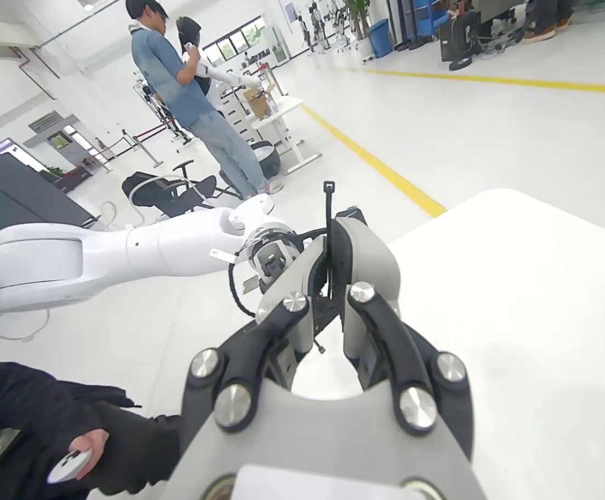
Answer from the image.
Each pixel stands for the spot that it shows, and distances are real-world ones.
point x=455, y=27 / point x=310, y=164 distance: 2.29 m
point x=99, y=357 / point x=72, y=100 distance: 6.31 m
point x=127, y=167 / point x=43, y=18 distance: 3.03 m
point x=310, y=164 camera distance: 2.57 m
